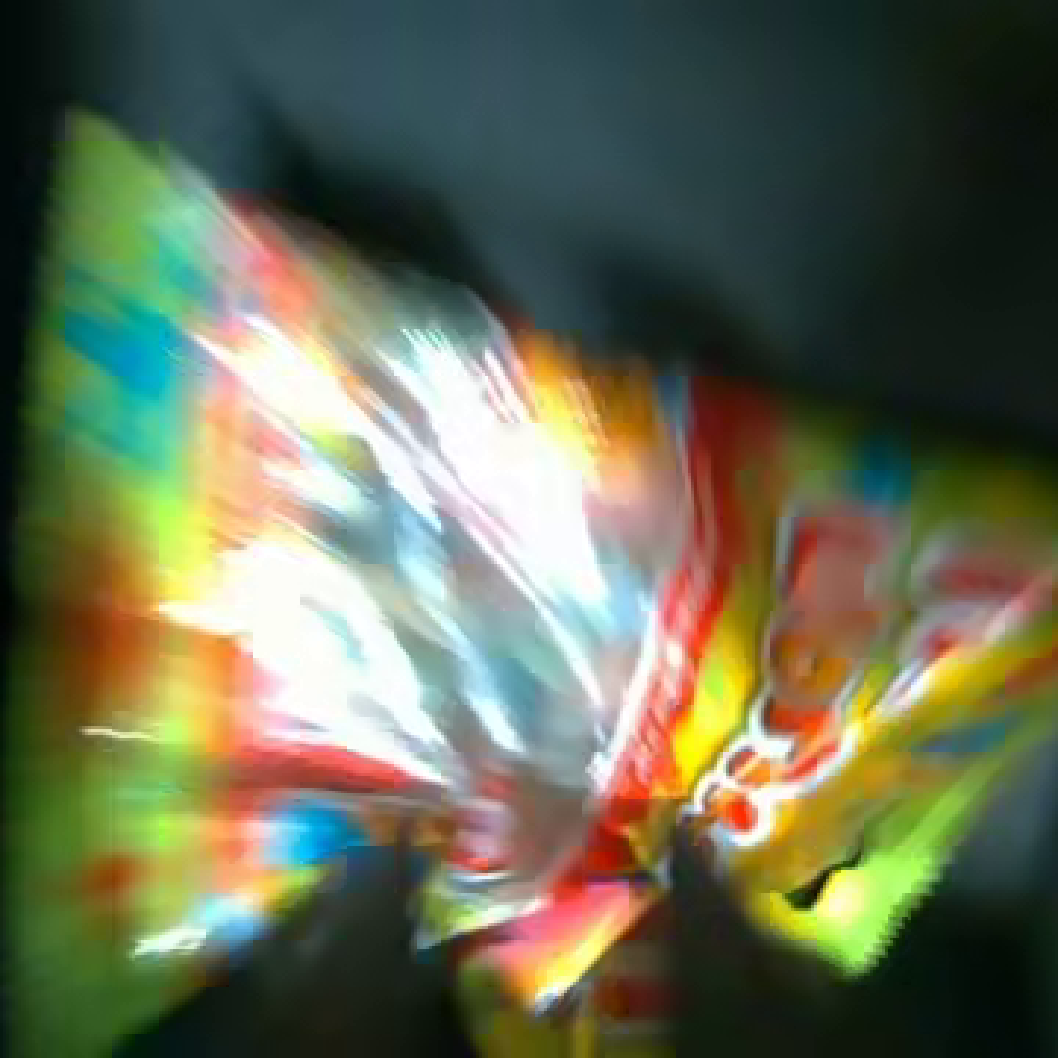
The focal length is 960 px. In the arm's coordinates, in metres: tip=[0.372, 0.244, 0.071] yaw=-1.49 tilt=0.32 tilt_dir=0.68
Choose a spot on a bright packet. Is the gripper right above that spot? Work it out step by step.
Bright packet: pixel (565, 589)
Spot straight below the gripper: (593, 693)
Error right in the image ≈ -0.005 m
Error up in the image ≈ 0.015 m
Image right, in the arm's axes = (cos(yaw), sin(yaw)) = (cos(-1.49), sin(-1.49)) = (0.081, -0.997)
Image up, in the arm's axes = (-sin(yaw), cos(yaw)) = (0.997, 0.081)
Move = error right * image right + error up * image up = -0.005 * (0.081, -0.997) + 0.015 * (0.997, 0.081) = (0.015, 0.006) m
Goal = tip + move = (0.372, 0.244) + (0.015, 0.006) = (0.387, 0.250) m
Distance to move = sqrt(0.015^2 + 0.006^2) = 0.016 m
Lined up (within 0.02 m)? 0.016 < 0.02, so yes
